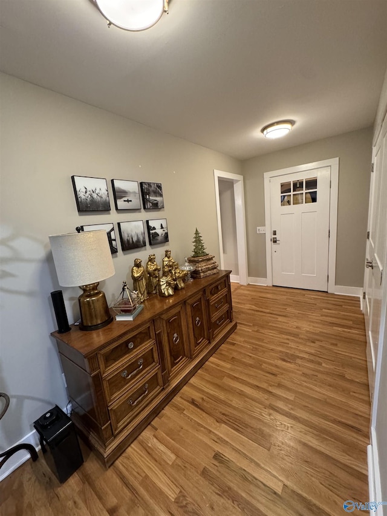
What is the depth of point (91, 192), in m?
1.631
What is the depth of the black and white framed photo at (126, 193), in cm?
188.1
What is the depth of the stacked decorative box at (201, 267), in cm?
237.3
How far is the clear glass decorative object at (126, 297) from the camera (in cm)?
154.0
